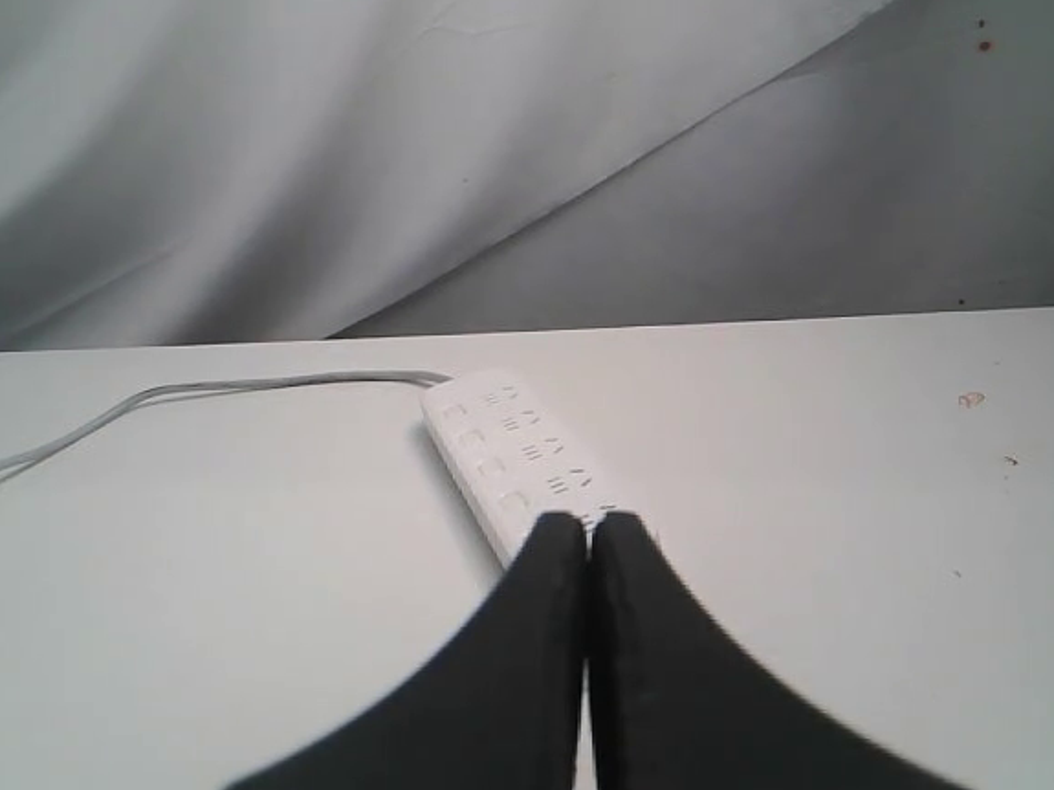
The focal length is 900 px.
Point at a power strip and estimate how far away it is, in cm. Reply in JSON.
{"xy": [517, 468], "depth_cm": 50.8}
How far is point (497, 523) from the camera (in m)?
0.46
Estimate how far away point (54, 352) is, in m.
0.90
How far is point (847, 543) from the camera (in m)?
0.45
